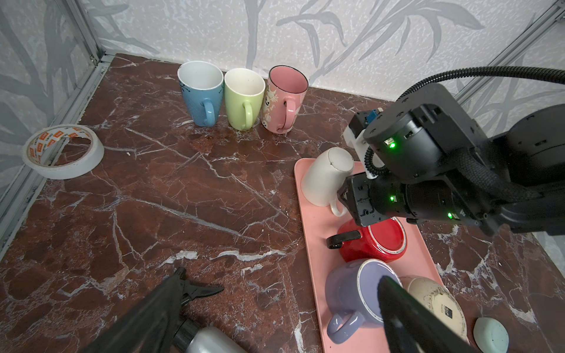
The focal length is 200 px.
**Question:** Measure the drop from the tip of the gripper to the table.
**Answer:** 249 mm

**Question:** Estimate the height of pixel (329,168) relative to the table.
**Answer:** 106 mm

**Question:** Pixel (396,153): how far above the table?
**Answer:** 243 mm

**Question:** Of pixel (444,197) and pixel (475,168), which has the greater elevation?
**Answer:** Pixel (475,168)

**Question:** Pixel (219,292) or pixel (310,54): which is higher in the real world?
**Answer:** Pixel (310,54)

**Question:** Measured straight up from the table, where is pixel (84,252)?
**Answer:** 0 mm

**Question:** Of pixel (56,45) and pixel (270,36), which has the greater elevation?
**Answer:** Pixel (270,36)

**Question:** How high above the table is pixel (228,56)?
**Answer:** 20 mm

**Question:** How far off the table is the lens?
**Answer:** 352 mm

